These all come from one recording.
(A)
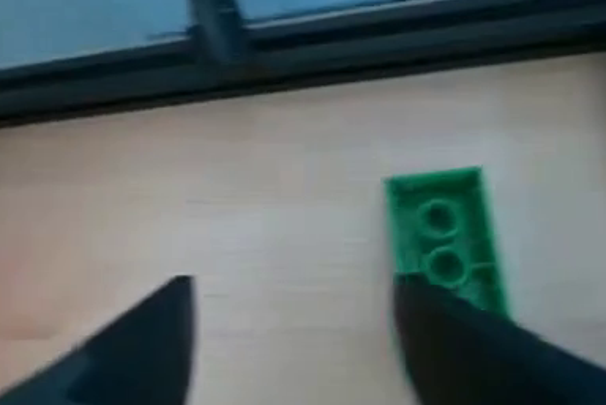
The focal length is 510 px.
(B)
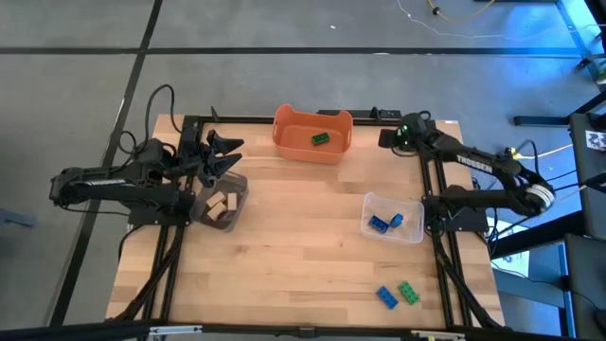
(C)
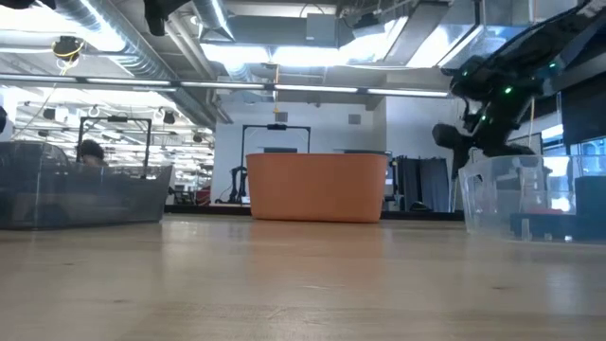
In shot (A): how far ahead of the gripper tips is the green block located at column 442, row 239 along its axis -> 52 mm
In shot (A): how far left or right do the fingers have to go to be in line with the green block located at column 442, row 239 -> right: 50 mm
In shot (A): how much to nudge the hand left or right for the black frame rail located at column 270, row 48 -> left: 3 mm
